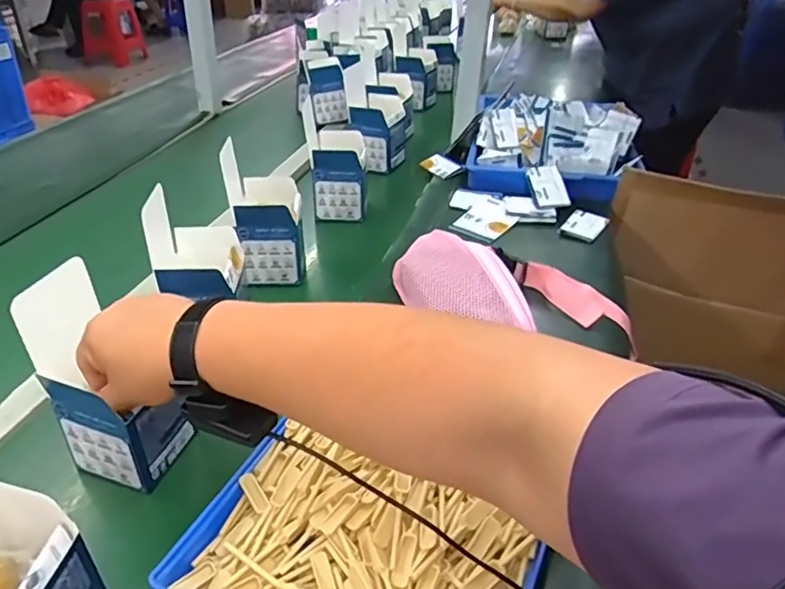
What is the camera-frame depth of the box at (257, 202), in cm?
77.0
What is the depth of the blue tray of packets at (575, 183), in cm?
100.2
